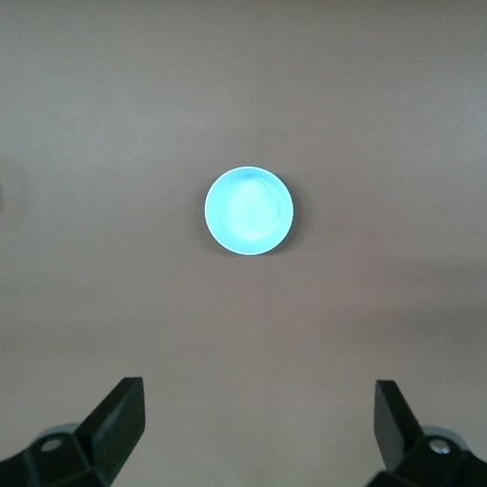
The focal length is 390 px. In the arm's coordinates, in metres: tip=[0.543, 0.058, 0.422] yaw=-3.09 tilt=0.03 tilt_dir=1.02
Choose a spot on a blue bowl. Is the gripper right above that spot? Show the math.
Blue bowl: pixel (250, 207)
Spot straight below the gripper: (283, 246)
Error right in the image ≈ -0.049 m
Error up in the image ≈ 0.058 m
Image right, in the arm's axes = (cos(yaw), sin(yaw)) = (cos(-3.09), sin(-3.09)) = (-0.999, -0.052)
Image up, in the arm's axes = (-sin(yaw), cos(yaw)) = (0.052, -0.999)
Move = error right × image right + error up × image up = -0.049 × (-0.999, -0.052) + 0.058 × (0.052, -0.999) = (0.052, -0.055) m
Goal = tip + move = (0.543, 0.058) + (0.052, -0.055) = (0.595, 0.003) m
Distance to move = √(0.052² + (-0.055)²) = 0.076 m
Lined up (within 0.02 m)? 0.076 ≥ 0.02, so no
